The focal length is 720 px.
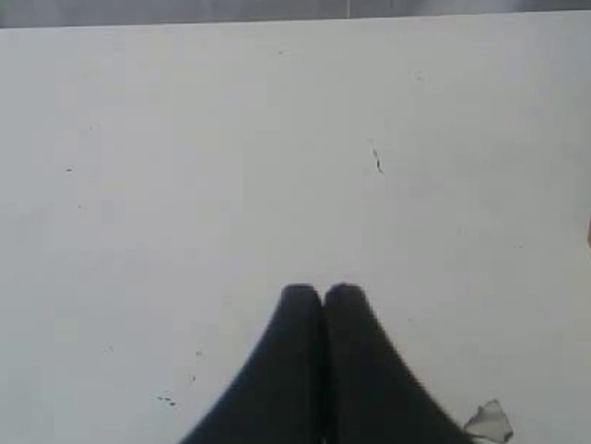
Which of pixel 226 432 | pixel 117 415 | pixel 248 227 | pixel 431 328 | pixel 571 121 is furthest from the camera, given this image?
pixel 571 121

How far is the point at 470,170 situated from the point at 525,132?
0.242 ft

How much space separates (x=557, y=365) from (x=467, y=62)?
0.357 meters

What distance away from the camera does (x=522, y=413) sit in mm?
334

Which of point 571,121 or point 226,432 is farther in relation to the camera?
point 571,121

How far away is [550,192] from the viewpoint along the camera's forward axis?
18.60 inches

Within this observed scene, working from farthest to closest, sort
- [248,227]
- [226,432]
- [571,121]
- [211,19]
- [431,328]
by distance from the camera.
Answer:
[211,19], [571,121], [248,227], [431,328], [226,432]

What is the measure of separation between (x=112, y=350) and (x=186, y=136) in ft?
0.701

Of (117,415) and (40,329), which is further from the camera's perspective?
(40,329)

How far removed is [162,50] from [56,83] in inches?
4.15

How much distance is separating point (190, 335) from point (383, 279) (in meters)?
0.110

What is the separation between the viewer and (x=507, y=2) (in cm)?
80.4

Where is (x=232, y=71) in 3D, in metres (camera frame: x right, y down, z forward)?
(-0.057, -0.134, 0.637)

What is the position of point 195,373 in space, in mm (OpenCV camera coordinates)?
(-47, 71, 356)

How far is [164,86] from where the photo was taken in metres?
0.613

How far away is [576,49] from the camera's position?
66.1 centimetres

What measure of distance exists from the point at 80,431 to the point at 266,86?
1.158ft

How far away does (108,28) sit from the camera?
724 mm

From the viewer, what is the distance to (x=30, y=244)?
0.438 m

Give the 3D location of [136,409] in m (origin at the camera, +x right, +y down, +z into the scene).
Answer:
(-0.071, 0.083, 0.340)

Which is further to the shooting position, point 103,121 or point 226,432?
point 103,121

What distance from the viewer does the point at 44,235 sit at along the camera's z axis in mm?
446

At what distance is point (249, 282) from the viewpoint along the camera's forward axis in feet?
1.337
